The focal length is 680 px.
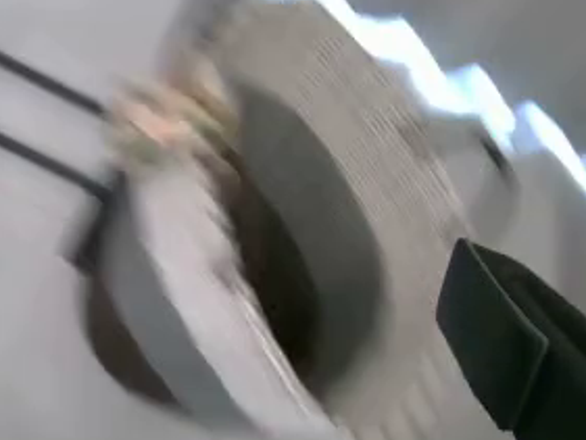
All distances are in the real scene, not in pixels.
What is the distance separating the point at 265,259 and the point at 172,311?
1.127 feet

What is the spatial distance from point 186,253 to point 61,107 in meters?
0.57

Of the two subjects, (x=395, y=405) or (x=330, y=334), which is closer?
(x=395, y=405)

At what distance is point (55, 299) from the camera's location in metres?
1.00

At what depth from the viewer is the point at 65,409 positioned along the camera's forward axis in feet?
3.08

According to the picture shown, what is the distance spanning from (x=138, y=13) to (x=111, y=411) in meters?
0.76

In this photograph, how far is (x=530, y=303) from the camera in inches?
7.38

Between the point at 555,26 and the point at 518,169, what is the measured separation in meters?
0.30

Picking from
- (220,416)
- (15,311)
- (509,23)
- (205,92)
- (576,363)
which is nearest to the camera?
(576,363)

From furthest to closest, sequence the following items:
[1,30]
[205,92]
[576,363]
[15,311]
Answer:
[1,30], [15,311], [205,92], [576,363]

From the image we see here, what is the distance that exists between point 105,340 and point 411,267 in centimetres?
46.1

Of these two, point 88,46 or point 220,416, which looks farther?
point 88,46

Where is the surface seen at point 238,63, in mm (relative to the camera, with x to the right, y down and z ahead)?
(-72, -196, 878)

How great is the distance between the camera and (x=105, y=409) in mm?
967

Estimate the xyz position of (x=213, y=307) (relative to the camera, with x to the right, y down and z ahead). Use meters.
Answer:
(-0.082, 0.090, 0.693)

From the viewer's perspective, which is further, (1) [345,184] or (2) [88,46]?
(2) [88,46]

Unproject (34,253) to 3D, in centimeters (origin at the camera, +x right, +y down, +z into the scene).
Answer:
(-40.3, 5.0, 101.0)

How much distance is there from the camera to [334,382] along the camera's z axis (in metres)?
0.91

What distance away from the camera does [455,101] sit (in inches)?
64.01

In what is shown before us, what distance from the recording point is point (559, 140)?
5.524 feet

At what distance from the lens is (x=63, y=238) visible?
104.3cm

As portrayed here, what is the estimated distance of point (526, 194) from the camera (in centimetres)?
161.0

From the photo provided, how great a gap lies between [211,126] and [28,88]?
2.124 ft
